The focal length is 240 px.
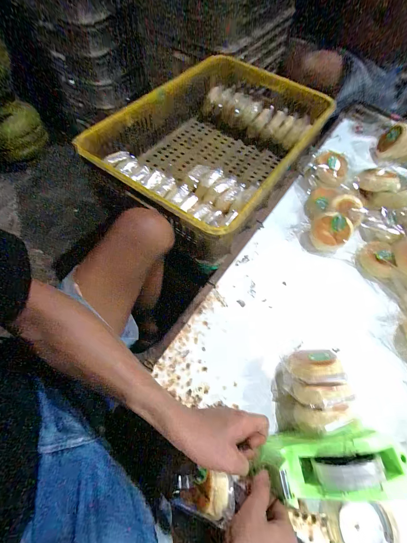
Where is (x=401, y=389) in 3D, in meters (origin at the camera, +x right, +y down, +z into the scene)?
(0.369, 0.221, 0.442)

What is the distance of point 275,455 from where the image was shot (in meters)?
0.342

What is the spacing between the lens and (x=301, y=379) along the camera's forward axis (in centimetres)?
39.6

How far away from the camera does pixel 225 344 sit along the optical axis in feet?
1.550

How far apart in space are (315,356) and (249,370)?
0.120 meters

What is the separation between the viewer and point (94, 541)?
0.310m

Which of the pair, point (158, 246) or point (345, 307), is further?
point (345, 307)

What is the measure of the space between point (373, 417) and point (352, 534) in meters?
0.168

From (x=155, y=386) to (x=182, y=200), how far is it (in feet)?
1.274

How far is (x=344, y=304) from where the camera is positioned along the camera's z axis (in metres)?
0.507

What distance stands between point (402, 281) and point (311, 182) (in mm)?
320

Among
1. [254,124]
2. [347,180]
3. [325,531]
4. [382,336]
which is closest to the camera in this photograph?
[325,531]

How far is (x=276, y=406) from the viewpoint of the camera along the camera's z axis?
0.428 m

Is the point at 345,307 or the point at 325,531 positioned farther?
the point at 345,307

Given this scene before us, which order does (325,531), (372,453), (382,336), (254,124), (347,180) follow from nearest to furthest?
(372,453), (325,531), (382,336), (347,180), (254,124)

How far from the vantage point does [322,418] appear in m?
0.355

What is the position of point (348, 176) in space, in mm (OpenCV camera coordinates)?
(375, -246, 613)

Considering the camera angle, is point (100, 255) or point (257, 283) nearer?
point (100, 255)

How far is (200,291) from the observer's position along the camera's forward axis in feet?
1.675

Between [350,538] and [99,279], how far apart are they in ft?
1.885

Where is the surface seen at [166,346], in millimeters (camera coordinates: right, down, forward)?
(-71, 144, 458)

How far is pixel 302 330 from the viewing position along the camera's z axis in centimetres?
48.6

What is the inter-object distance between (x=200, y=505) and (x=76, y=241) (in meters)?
0.411
